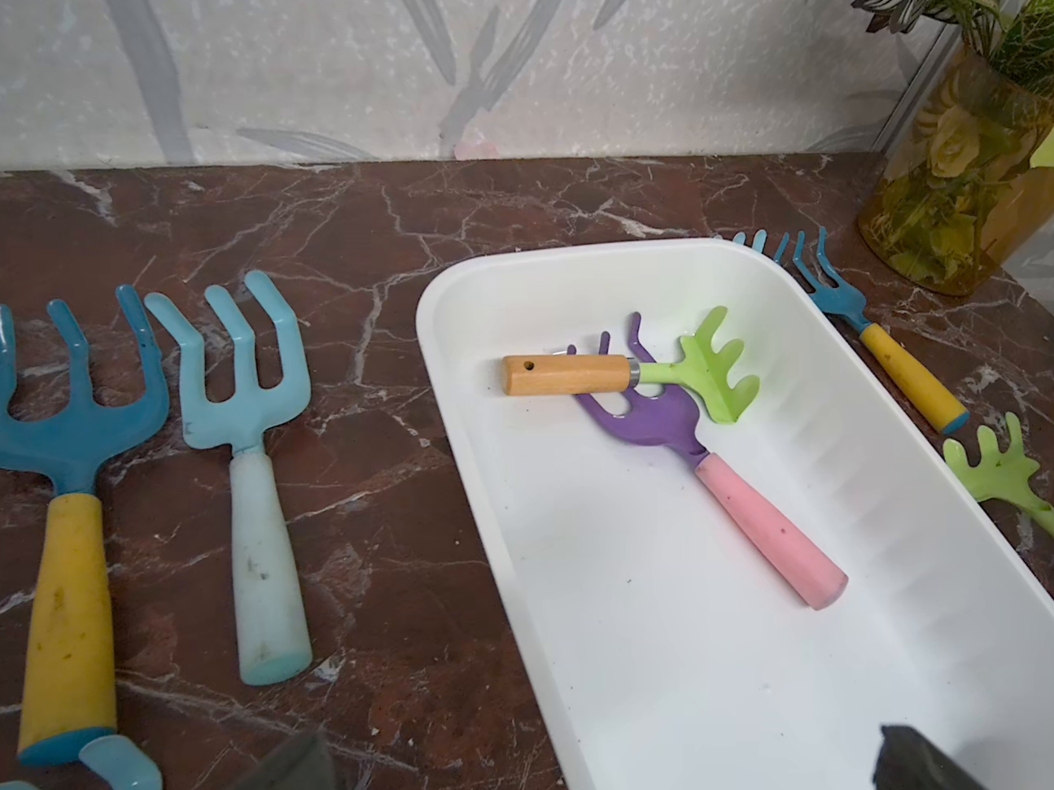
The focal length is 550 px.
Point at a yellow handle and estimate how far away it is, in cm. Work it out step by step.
Location: (911, 377)
Edges: (863, 331), (959, 426)
Apparent size = √((959 − 863)² + (426 − 331)²) = 135 px
Physical size ≈ 10.2 cm
Distance = focal length × physical size ÷ apparent size = 550 × 10.2 ÷ 135 = 41.6 cm
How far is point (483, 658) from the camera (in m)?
0.26
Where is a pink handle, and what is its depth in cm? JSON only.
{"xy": [798, 560], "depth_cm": 30.1}
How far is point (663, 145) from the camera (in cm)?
60.6
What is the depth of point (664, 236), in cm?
48.7
